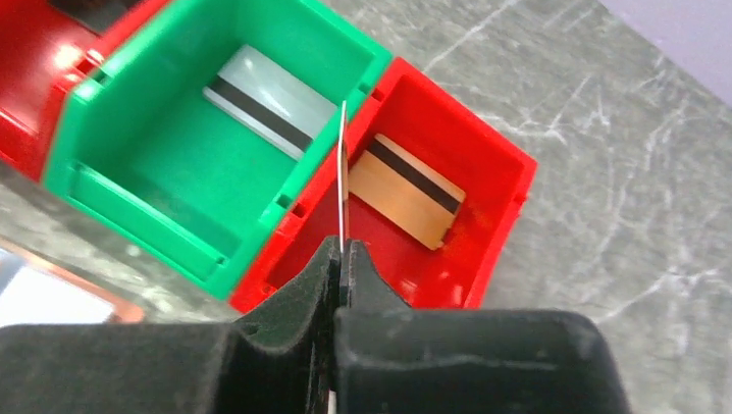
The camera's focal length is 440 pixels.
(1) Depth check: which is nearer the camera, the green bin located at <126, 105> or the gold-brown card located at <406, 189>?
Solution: The green bin.
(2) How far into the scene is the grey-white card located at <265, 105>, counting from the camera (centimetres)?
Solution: The depth is 32.4 cm.
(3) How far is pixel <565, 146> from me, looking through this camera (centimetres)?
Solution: It's roughly 41.6 cm from the lens.
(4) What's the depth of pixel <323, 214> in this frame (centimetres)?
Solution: 31.3 cm or so.
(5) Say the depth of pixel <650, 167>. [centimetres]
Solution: 44.7 cm or so.
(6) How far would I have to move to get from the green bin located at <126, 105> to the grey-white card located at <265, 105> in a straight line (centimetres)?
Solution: Approximately 9.8 cm.
